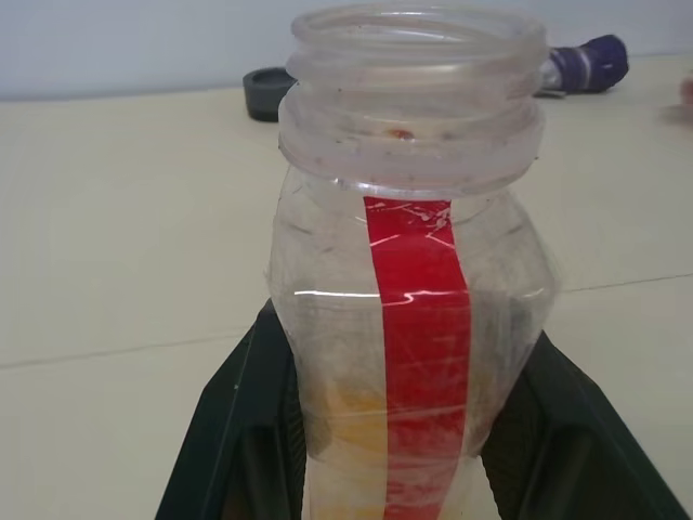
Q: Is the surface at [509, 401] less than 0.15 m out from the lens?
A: Yes.
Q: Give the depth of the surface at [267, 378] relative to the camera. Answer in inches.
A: 2.4 in.
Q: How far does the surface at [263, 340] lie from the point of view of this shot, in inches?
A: 2.7 in.
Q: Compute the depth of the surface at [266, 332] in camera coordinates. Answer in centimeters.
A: 7.0 cm.
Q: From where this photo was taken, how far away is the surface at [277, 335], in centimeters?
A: 7.0 cm.
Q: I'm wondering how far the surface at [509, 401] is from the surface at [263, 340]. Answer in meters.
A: 0.039 m.
